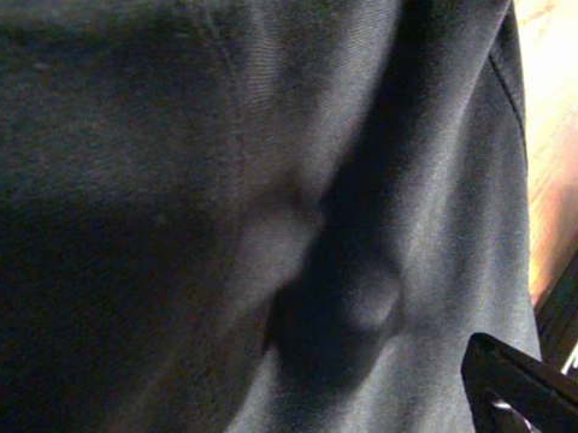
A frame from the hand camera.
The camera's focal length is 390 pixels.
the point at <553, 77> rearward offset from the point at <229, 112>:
4.8 in.
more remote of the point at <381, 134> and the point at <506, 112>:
The point at <506, 112>.
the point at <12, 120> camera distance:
2.7 in.
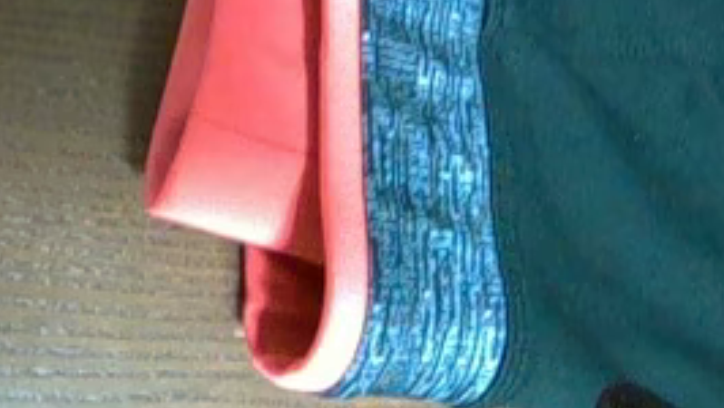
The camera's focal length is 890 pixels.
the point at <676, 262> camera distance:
10.0 in.
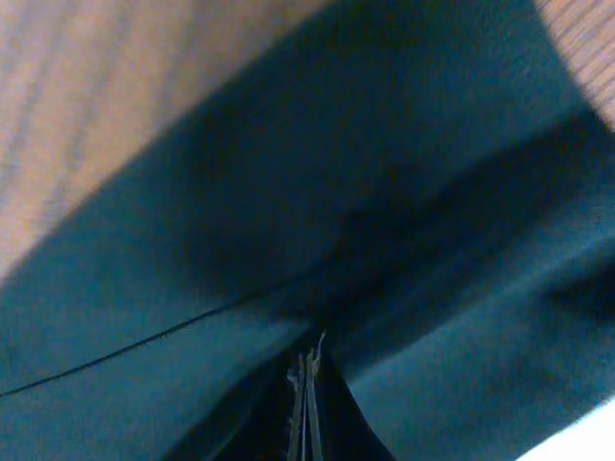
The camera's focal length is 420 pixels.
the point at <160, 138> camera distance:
4.5 in.
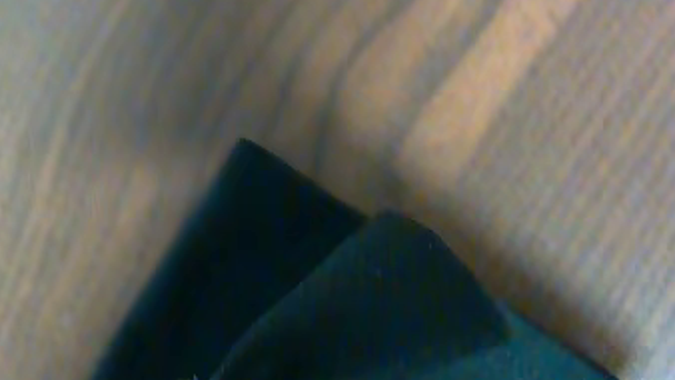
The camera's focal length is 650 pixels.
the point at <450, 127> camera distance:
7.4 in.
